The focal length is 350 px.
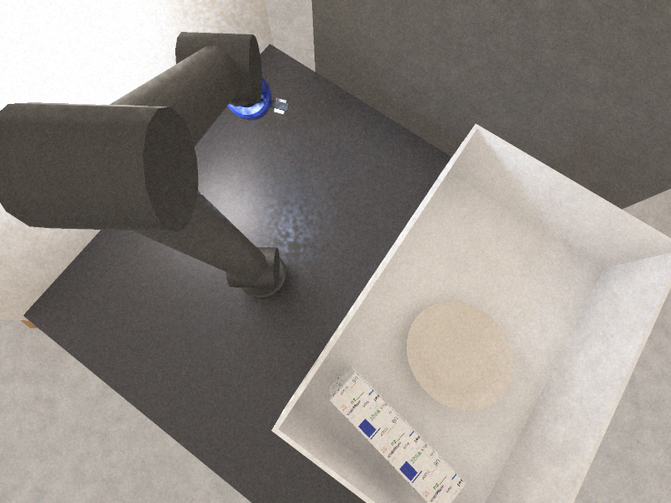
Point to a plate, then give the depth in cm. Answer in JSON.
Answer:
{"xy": [460, 355], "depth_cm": 66.6}

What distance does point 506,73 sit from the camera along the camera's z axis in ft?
2.495

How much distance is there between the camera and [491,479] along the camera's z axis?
63.6 cm

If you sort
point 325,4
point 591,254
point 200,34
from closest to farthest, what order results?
point 200,34
point 591,254
point 325,4

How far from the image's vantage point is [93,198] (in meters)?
0.181

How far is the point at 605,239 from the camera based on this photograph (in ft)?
2.154

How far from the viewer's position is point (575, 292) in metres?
0.718

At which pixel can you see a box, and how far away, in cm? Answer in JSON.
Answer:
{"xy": [394, 438], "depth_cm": 51.8}

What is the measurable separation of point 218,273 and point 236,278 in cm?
14.4

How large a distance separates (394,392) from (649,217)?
1719 mm

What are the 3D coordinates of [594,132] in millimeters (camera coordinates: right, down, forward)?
(560, -257, 752)

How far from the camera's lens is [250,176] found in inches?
30.13

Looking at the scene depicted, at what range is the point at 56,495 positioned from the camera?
1.321 meters

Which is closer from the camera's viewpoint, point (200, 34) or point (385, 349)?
point (200, 34)

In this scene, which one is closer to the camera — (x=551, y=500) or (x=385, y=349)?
(x=551, y=500)

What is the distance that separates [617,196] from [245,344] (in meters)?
0.941

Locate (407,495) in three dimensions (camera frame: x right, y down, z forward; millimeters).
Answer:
(125, 426, 607)

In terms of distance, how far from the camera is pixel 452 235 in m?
0.741

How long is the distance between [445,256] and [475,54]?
454mm
